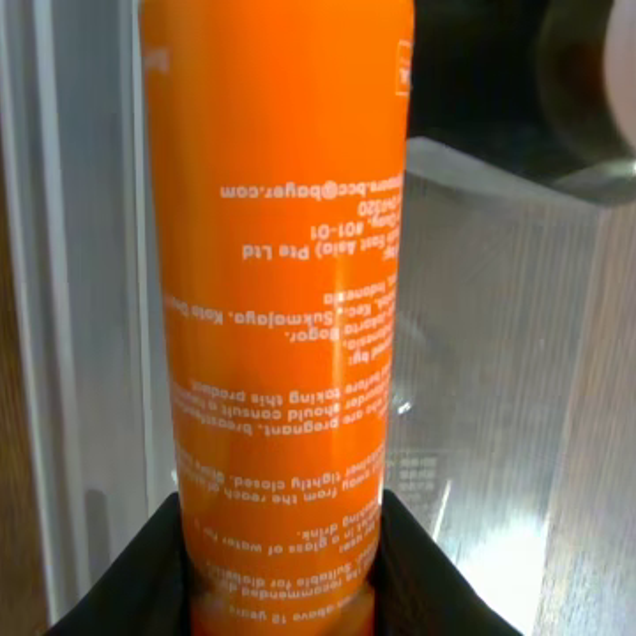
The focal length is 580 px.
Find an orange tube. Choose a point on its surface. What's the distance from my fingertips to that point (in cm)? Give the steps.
Where the fingertips would meet: at (281, 522), depth: about 9.5 cm
Orange tube: at (276, 73), depth: about 5.4 cm
Forward = object depth - fingertip depth = 5.4 - 9.5 = -4.1 cm
Right of the fingertips: about 0.0 cm
Down from the fingertips: about -5.7 cm
Straight-line distance = sqrt(forward^2 + right^2 + down^2) = sqrt((-4.1)^2 + 0.0^2 + (-5.7)^2) = 7.0 cm
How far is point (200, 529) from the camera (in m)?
0.07
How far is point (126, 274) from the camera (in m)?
0.16
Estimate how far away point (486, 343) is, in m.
0.17
